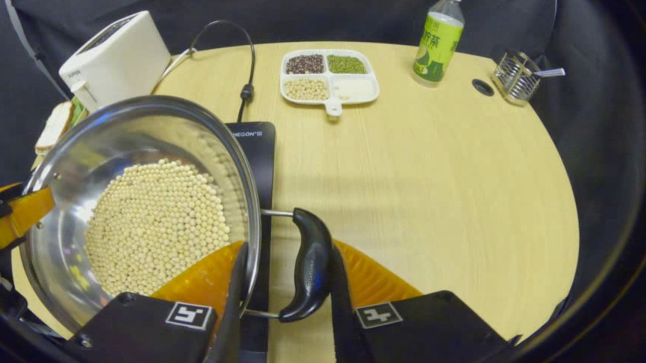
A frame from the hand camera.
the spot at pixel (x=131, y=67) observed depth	26.1 centimeters
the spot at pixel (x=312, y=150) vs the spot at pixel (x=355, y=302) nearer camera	the spot at pixel (x=355, y=302)
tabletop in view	yes
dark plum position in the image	not in frame
